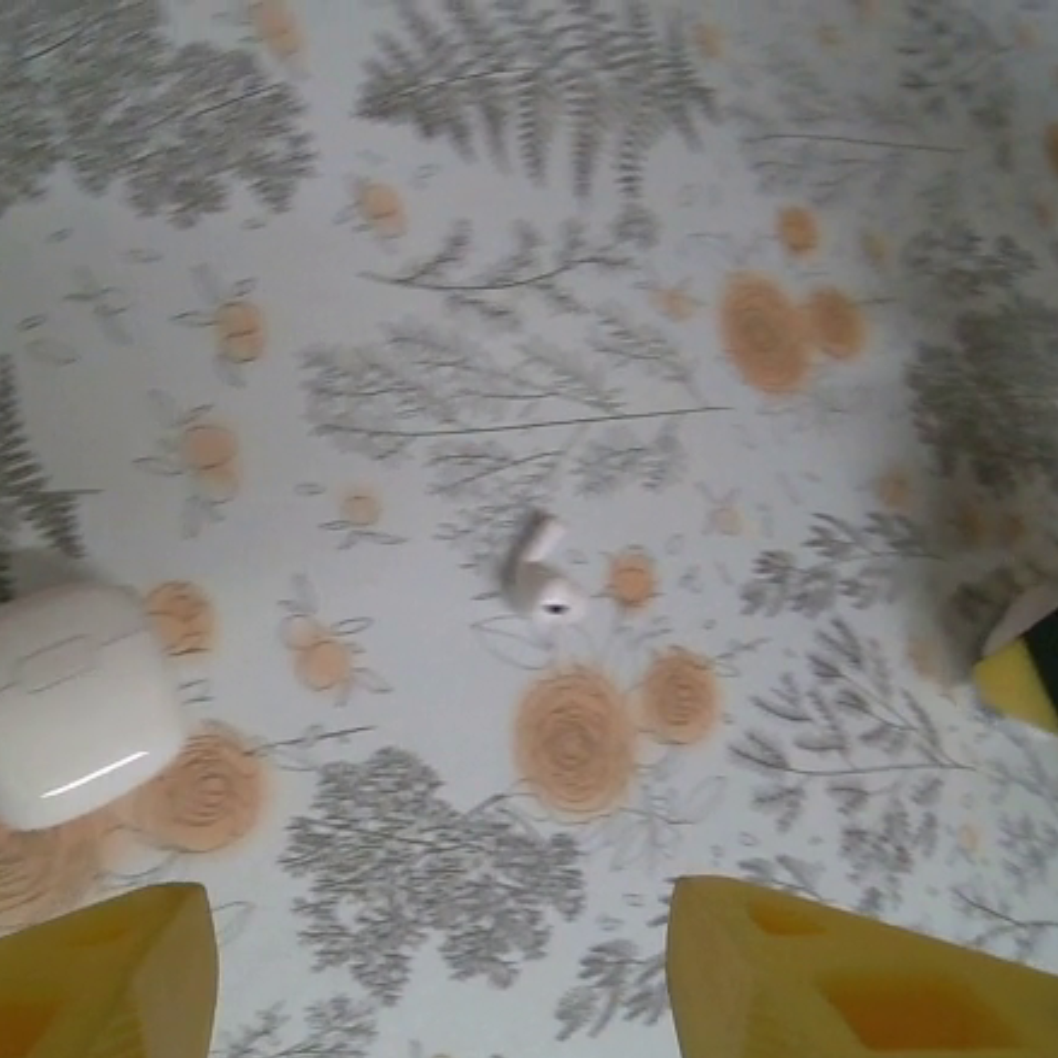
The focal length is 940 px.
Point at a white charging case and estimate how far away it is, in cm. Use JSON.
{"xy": [56, 692], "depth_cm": 18.6}
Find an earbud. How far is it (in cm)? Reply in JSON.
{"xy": [538, 589], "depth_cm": 25.5}
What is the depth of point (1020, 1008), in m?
0.07
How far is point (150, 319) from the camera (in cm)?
23.2
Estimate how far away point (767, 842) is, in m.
0.29
